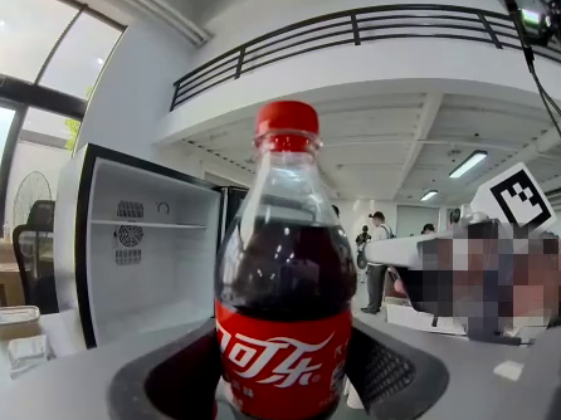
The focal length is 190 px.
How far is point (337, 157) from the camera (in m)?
3.54
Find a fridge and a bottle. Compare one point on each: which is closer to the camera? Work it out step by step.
Fridge: at (147, 267), depth ≈ 55.8 cm
Bottle: at (284, 267), depth ≈ 7.1 cm
Compare the depths: 7.1 < 55.8
Closer: bottle
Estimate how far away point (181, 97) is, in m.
2.85
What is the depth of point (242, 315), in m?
0.07
